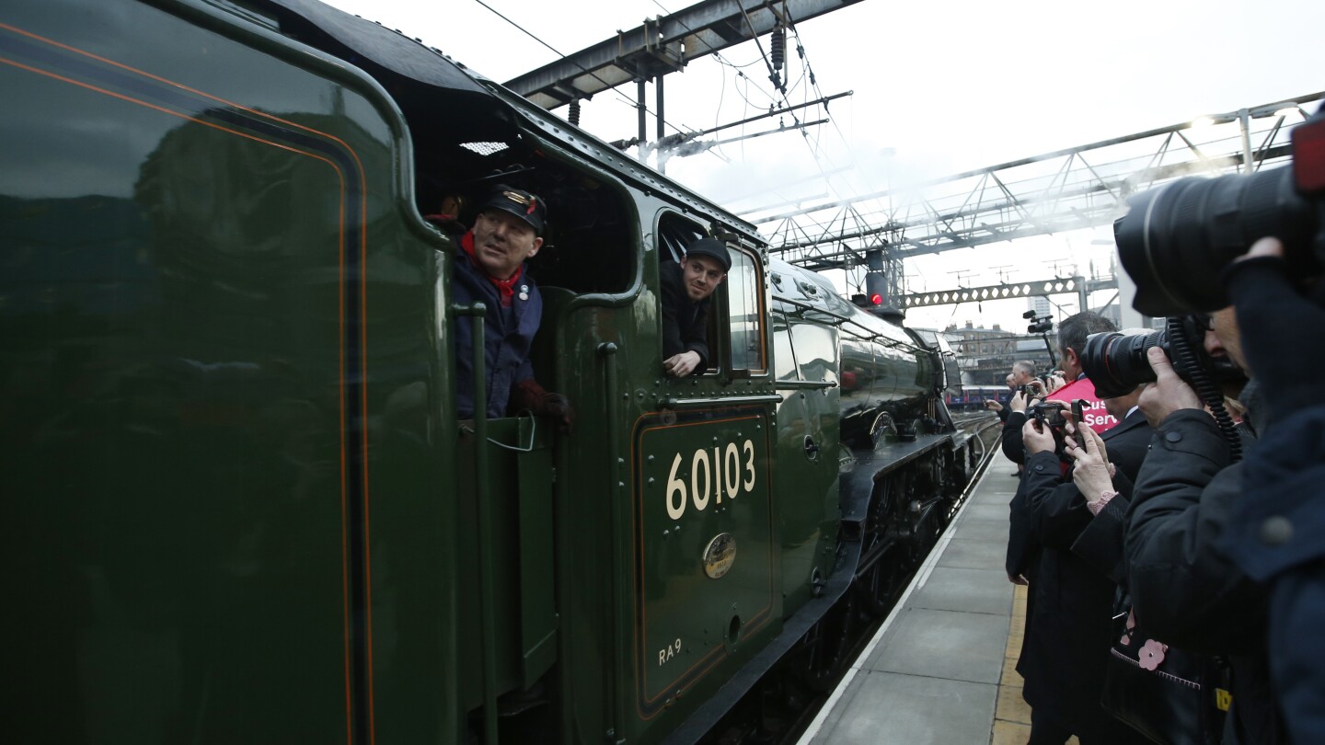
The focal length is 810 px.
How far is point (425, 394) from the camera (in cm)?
203.0
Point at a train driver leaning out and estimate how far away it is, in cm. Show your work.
Pixel: (506, 306)
Endpoints: (499, 185), (506, 412)
Apparent size = sqrt((506 - 499)^2 + (412 - 185)^2) = 227 px
Physical size: about 70.6 cm
Depth = focal length * physical size / apparent size = 810 * 70.6 / 227 = 251.9 cm
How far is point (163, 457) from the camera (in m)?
1.581
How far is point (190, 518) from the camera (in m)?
1.617
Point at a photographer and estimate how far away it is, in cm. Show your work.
Pixel: (1192, 538)
Endpoints: (1157, 348), (1228, 741)
Apparent size = sqrt((1228 - 1157)^2 + (741 - 348)^2) = 399 px
Physical size: about 78.8 cm
Depth = focal length * physical size / apparent size = 810 * 78.8 / 399 = 160.0 cm
